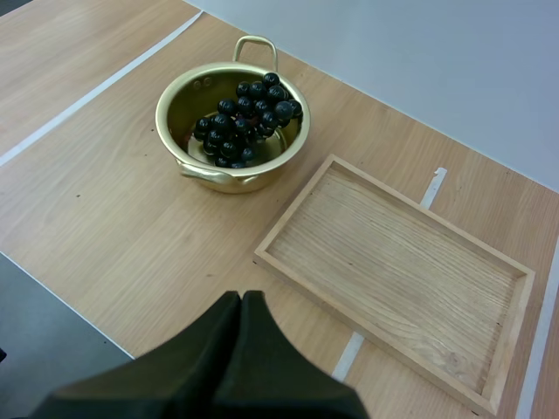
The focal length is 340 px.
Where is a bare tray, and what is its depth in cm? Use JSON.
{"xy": [394, 261], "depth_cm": 37.1}
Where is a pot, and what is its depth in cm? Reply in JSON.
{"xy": [205, 169], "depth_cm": 30.1}
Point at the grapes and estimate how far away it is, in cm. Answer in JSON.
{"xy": [244, 119], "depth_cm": 38.7}
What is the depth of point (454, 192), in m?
0.433
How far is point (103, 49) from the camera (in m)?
0.497
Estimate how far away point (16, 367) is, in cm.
89.0
